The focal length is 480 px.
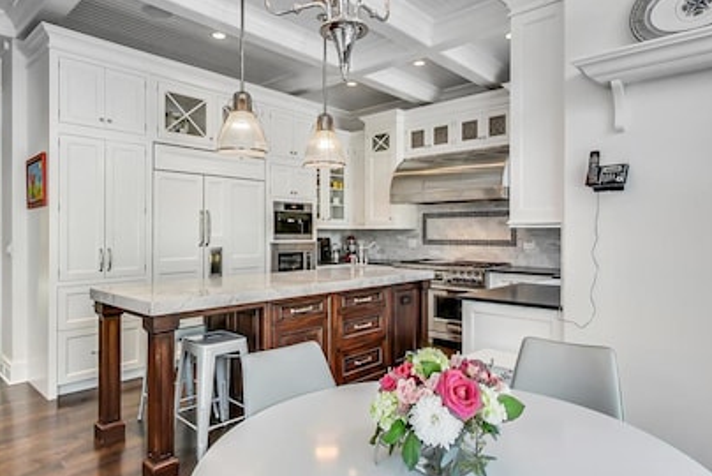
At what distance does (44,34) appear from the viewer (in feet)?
10.9

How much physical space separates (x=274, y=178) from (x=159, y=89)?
4.96 feet

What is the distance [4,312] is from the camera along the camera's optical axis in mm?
4010

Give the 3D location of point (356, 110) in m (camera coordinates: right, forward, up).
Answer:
(-0.02, 6.74, 1.80)

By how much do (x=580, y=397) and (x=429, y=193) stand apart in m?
4.13

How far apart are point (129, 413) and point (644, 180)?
337 cm

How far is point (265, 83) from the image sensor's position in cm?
557

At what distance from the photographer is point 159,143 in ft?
13.3

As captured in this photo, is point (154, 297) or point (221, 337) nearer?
point (154, 297)

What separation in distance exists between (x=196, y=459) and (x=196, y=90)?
3.17 m

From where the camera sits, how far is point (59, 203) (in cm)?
343

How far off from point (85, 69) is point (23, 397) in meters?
2.54

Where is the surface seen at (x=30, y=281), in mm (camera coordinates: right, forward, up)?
(-2682, 3761, -352)

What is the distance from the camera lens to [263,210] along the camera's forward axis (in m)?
5.02

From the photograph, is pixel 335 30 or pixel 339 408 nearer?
pixel 339 408

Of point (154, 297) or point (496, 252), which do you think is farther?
point (496, 252)

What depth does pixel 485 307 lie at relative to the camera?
114 inches

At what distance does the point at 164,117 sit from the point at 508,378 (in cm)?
341

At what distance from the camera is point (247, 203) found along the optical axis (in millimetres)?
4856

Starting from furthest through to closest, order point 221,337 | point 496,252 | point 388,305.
point 496,252, point 388,305, point 221,337

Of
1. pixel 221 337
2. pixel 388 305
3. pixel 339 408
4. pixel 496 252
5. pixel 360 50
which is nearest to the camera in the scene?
pixel 339 408

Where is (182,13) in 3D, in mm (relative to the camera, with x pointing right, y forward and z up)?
(-1263, 3359, 1622)

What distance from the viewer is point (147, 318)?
2286 mm
